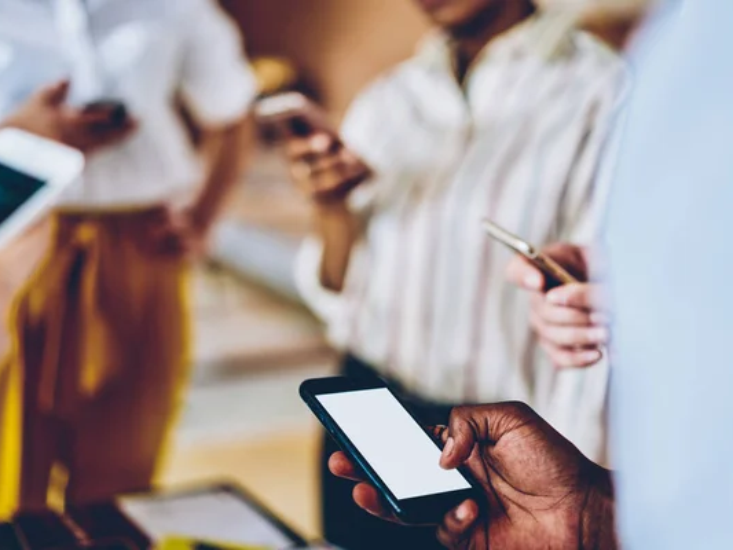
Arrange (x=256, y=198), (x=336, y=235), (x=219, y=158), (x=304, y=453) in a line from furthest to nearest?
(x=256, y=198) → (x=304, y=453) → (x=219, y=158) → (x=336, y=235)

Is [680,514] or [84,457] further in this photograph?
[84,457]

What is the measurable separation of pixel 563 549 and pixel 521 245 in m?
0.22

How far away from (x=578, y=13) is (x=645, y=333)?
2.14 ft

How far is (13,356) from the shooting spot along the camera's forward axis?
1.06m

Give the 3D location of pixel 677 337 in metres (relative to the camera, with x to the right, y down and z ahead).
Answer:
(0.11, 0.02, 0.32)

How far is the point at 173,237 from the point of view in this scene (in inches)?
47.3

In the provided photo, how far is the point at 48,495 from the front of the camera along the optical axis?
45.1 inches

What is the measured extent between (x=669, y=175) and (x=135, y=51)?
884 millimetres

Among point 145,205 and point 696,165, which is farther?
point 145,205

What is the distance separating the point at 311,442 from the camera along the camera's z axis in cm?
218

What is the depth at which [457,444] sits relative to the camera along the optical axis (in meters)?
0.44

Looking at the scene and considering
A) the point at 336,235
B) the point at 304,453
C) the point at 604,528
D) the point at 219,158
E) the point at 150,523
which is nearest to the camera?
the point at 604,528

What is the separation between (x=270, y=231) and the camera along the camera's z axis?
9.57 feet

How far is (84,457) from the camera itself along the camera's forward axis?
45.9 inches

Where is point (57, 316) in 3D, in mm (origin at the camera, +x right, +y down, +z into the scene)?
(-395, 54, 1093)

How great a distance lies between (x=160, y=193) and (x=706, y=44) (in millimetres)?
946

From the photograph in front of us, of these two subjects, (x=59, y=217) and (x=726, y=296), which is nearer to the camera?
(x=726, y=296)

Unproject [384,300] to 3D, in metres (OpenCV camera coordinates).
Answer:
(0.02, 0.03, 1.00)

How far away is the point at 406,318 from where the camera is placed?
0.97 metres

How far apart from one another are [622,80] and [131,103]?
62cm

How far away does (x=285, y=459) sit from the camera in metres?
2.08

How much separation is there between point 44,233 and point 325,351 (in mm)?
1852
